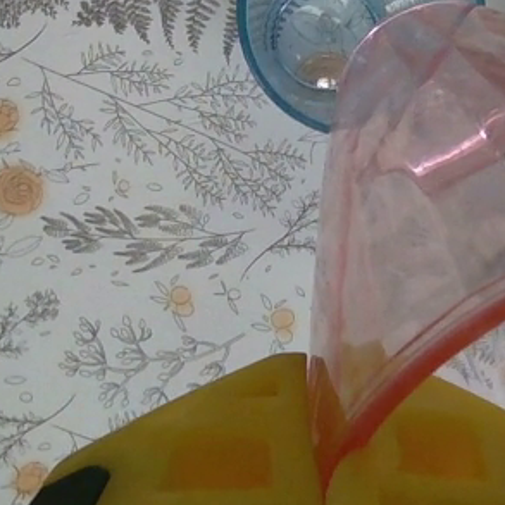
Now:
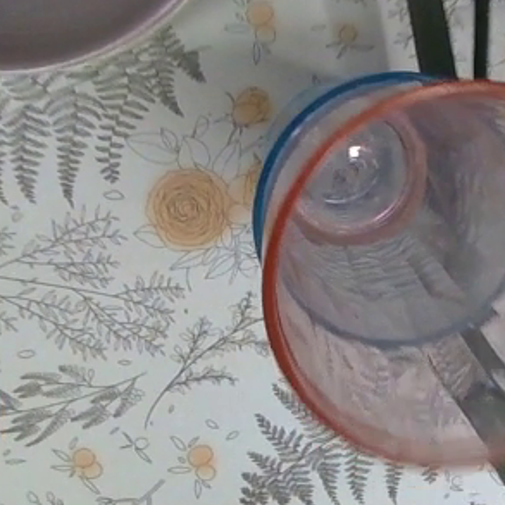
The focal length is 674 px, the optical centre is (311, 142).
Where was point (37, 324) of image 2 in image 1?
[170, 162]
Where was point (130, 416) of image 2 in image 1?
[230, 266]
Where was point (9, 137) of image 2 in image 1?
out of view
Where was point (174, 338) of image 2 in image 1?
[287, 204]
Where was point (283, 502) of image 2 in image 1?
hidden
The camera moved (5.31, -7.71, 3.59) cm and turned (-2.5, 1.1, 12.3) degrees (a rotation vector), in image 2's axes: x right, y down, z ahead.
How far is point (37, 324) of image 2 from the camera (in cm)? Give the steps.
Same point in image 1: (170, 162)
Lens distortion: small
Without the rotation = (170, 162) rotated by (2.5, -1.1, -12.3) degrees = (161, 164)
Parallax in y = 164 − 324 = -160 px
Pixels from centre = 164 − 142 = 22 px
Depth = (focal length × move down − pixels from centre × move ahead) ÷ parallax = (674 × (-7.71) − 22 × 3.59) ÷ (-160) = (-5196.54 − 78.98) ÷ (-160) = -5275.52 ÷ (-160) = 33.0 cm
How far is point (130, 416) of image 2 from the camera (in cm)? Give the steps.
Same point in image 1: (230, 266)
Lens distortion: small
Without the rotation = (230, 266) rotated by (2.5, -1.1, -12.3) degrees = (243, 252)
Parallax in y = 252 − 416 = -164 px
Pixels from centre = 252 − 142 = 110 px
Depth = (focal length × move down − pixels from centre × move ahead) ÷ parallax = (674 × (-7.71) − 110 × 3.59) ÷ (-164) = (-5196.54 − 394.9) ÷ (-164) = -5591.44 ÷ (-164) = 34.1 cm
